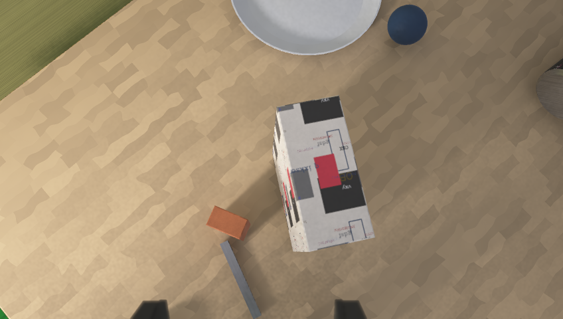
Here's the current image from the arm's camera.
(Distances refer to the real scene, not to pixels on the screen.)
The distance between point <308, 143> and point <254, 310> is 7.7 inches.
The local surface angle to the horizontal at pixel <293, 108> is 0°.
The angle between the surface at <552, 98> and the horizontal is 90°.
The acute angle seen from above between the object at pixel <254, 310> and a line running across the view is 64°.
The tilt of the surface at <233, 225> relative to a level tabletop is 0°.
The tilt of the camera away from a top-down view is 13°.
